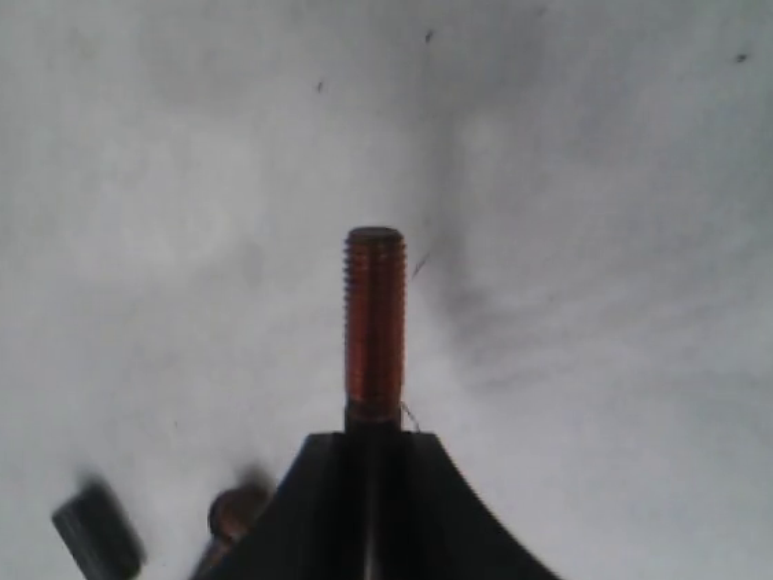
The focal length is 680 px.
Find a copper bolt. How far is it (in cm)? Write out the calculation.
Pixel: (374, 249)
Edges: (375, 227), (375, 421)
Size in the image = 421 - 227 = 194 px
True size ≈ 3.0 cm
Depth = focal length * true size / size in the image = 680 * 3.0 / 194 = 10.5 cm
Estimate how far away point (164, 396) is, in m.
0.218
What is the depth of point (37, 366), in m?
0.237
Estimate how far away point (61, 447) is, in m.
0.247
